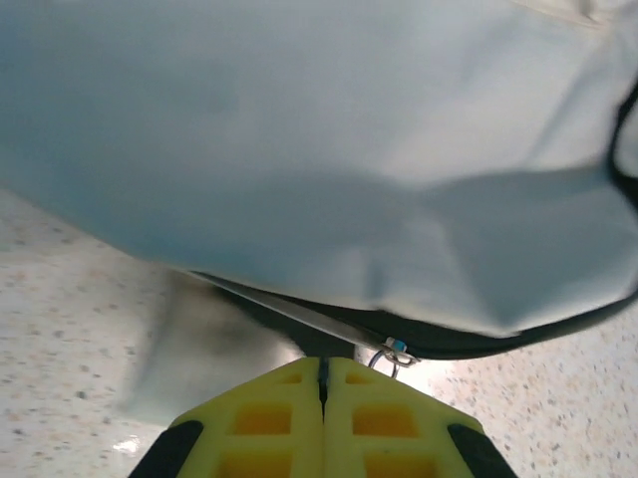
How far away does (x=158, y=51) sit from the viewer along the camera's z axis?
16.1 cm

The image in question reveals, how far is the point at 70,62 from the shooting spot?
0.153 meters

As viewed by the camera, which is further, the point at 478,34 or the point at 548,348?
the point at 548,348

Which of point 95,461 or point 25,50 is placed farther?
point 95,461

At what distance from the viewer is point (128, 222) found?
155 mm

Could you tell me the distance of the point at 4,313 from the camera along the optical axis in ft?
0.524

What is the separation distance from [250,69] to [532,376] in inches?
8.76

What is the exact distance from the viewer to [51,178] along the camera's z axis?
0.491 feet

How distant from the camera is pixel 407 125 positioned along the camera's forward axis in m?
0.175

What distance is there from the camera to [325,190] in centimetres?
16.8

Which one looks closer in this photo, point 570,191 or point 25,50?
point 25,50

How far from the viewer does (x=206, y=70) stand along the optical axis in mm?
164

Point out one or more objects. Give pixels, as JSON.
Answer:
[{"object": "small metal zip ring", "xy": [387, 356]}]

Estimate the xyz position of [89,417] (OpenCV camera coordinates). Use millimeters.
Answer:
(-101, 79, 169)

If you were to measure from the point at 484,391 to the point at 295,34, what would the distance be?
20.7 cm

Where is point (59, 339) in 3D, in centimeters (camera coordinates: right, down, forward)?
(-11.1, 4.3, 16.5)

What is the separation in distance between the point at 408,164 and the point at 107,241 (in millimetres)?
132

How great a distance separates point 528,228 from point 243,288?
5.06 inches
